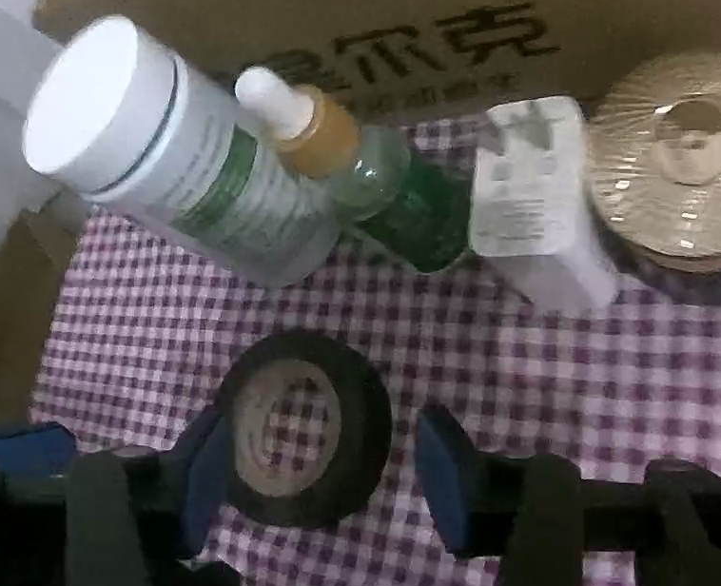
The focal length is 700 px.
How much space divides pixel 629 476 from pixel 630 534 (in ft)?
0.37

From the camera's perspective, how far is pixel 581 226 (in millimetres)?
178

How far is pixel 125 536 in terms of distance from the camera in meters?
0.07

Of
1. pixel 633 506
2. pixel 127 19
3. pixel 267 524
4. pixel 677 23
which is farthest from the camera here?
pixel 267 524

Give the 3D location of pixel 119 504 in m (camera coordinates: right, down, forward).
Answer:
(-0.028, 0.025, 0.079)

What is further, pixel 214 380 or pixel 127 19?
pixel 214 380

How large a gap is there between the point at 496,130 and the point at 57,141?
12.8 cm

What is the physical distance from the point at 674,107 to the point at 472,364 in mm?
100

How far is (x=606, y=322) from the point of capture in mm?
204

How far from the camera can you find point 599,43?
0.600 feet

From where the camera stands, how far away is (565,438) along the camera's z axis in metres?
0.20

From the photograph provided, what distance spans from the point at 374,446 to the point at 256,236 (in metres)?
0.08

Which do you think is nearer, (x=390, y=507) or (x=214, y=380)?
(x=390, y=507)

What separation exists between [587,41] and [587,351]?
0.295 ft

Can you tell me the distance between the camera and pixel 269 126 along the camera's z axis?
0.587ft

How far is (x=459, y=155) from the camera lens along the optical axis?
0.24 m

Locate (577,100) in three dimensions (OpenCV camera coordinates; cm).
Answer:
(7.0, -6.0, 21.4)

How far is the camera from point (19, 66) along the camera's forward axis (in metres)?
0.85

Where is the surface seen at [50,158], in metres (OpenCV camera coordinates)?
(-0.091, -0.039, 0.194)

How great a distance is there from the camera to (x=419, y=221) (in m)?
0.21

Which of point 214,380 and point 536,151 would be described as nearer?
point 536,151

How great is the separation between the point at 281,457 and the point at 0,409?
810 mm

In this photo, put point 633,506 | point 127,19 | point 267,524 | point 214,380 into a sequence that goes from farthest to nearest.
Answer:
point 214,380 → point 267,524 → point 127,19 → point 633,506
